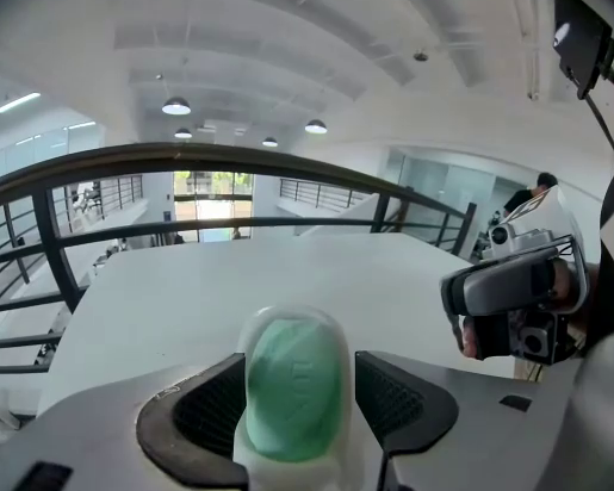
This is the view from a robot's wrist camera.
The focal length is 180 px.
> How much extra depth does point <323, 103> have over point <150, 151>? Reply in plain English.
It's 4.43 meters deeper.
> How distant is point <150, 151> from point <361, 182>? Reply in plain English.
Around 0.80 meters, point to point.
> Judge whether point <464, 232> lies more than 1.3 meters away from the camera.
yes
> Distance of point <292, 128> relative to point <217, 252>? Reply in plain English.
roughly 7.59 meters
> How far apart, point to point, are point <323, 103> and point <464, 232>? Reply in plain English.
About 5.07 meters, straight-line.
